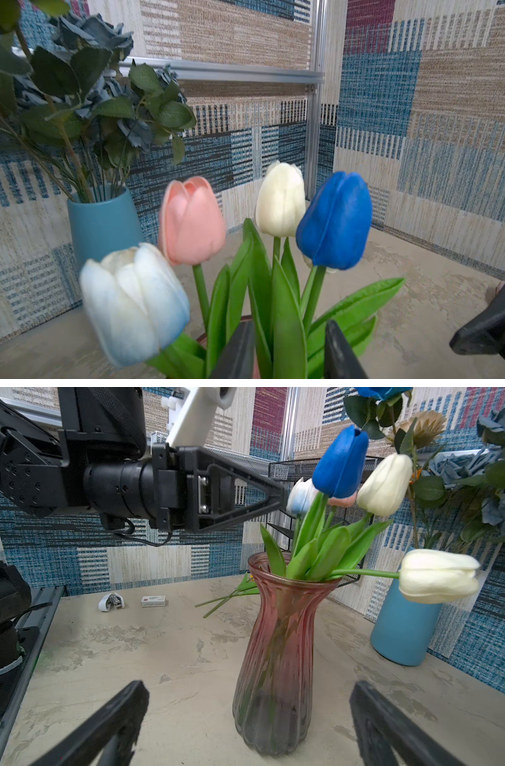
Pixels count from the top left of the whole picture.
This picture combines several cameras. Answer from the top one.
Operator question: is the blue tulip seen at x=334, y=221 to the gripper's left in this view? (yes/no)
No.
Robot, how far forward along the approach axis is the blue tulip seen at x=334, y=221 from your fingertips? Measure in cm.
3.2cm.
